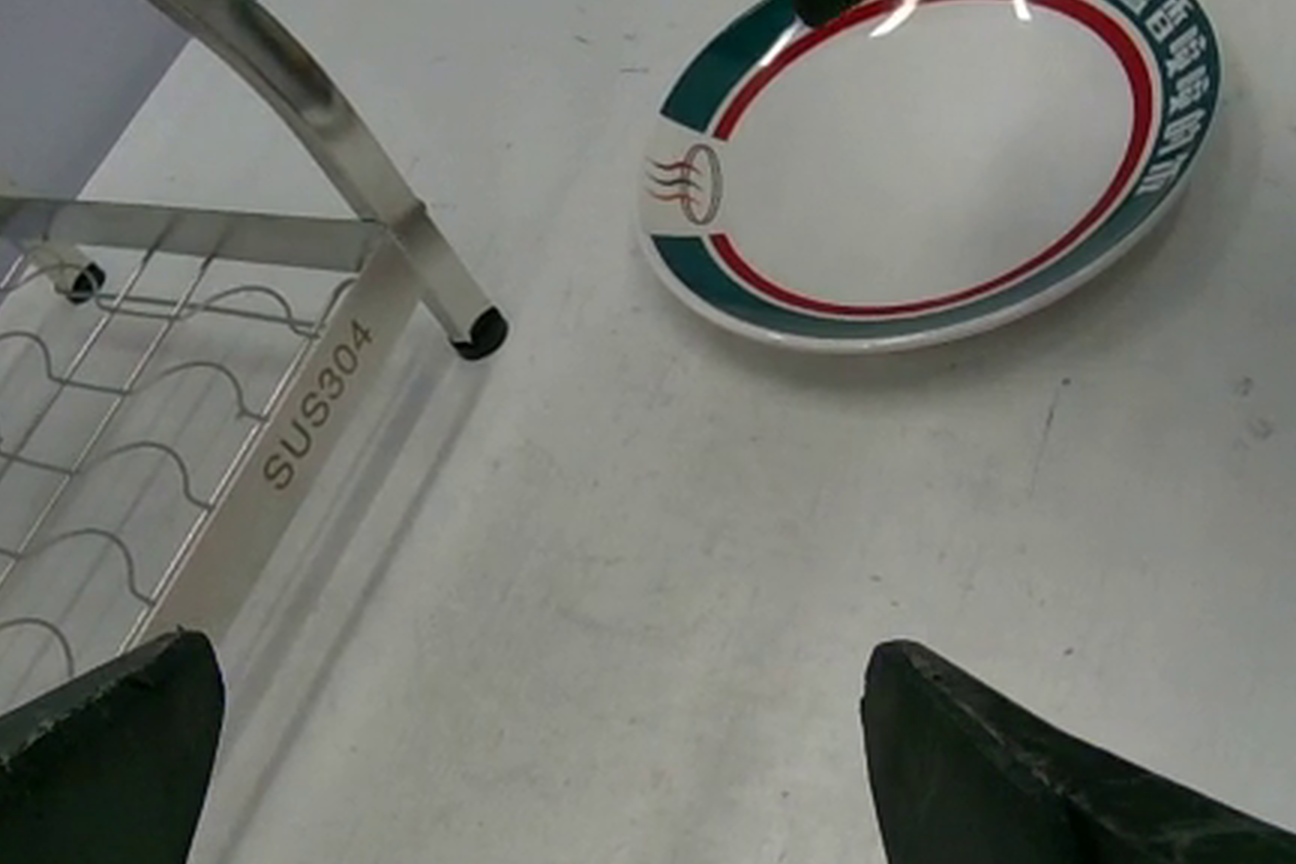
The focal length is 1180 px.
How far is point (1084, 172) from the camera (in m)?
0.39
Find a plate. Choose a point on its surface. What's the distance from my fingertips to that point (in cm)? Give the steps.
Where the fingertips would meet: pixel (534, 666), depth ≈ 14.9 cm
Plate: pixel (889, 178), depth ≈ 42.2 cm
Forward = object depth - fingertip depth = 42.2 - 14.9 = 27.3 cm
Right of the fingertips ≈ 11.7 cm
Down from the fingertips ≈ -14.4 cm
Distance = √(forward² + right² + down²) = √(27.3² + 11.7² + (-14.4)²) = 33.0 cm
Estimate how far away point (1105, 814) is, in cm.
8.7
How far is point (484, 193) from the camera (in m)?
0.52
